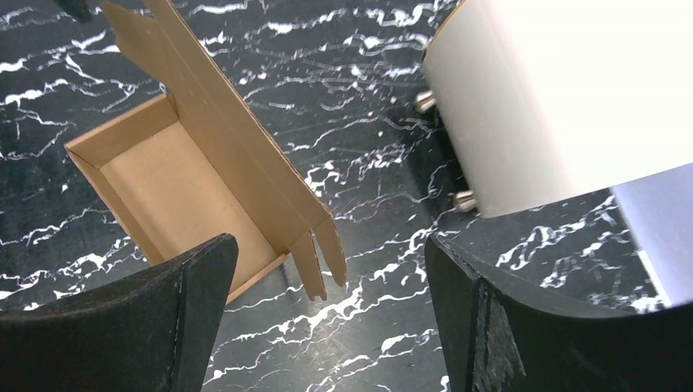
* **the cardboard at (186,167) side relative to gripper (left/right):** Left
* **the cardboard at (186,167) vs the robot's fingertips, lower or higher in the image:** Higher
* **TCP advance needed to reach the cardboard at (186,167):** 0.17 m
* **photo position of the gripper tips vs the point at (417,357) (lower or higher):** Higher
